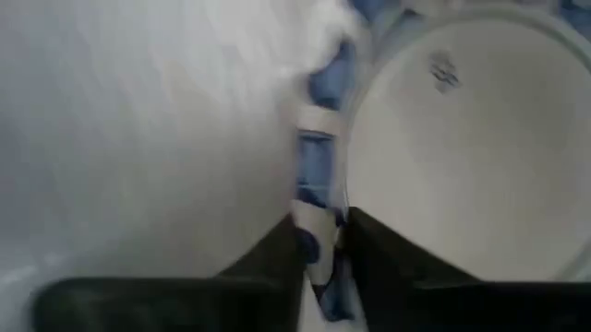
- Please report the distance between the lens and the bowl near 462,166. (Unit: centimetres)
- 13.2cm
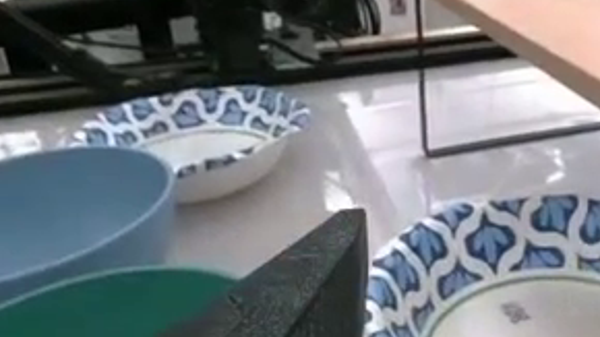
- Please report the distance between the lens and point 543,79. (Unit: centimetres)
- 73.4cm
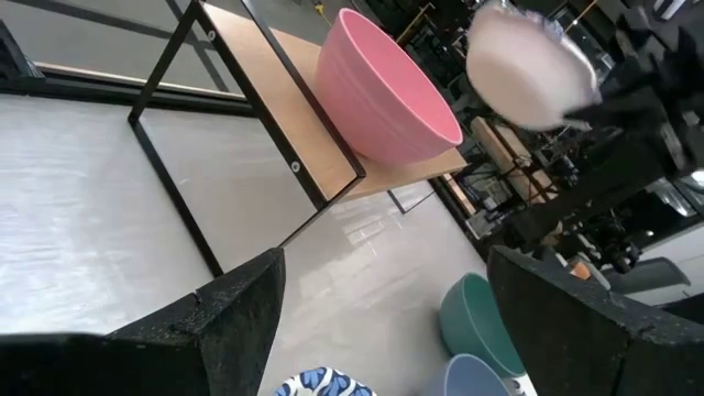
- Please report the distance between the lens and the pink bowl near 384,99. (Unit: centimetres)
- 24.6cm
